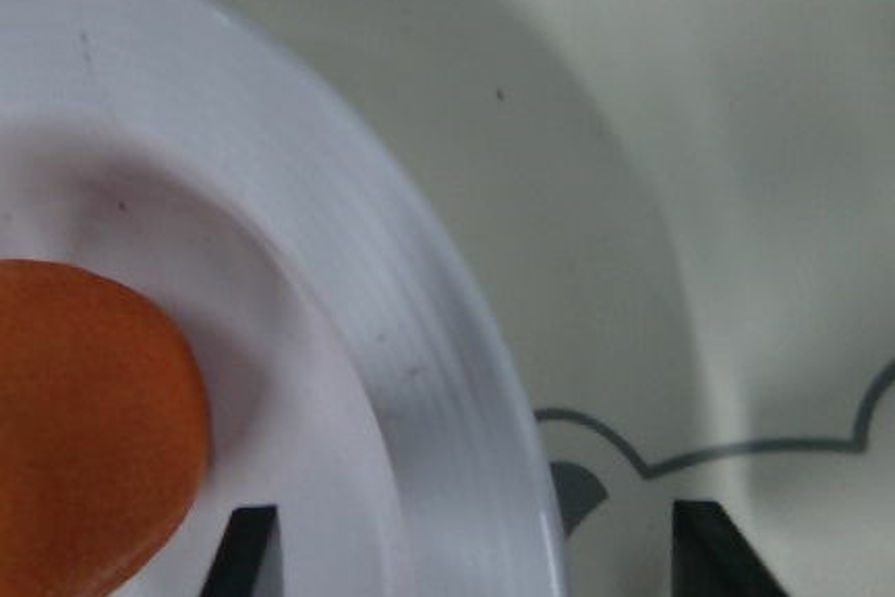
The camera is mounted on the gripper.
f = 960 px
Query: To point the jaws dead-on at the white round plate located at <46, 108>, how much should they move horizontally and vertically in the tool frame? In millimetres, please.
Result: left by 83, then up by 72
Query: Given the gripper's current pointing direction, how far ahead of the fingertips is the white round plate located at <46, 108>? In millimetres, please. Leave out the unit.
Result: 40
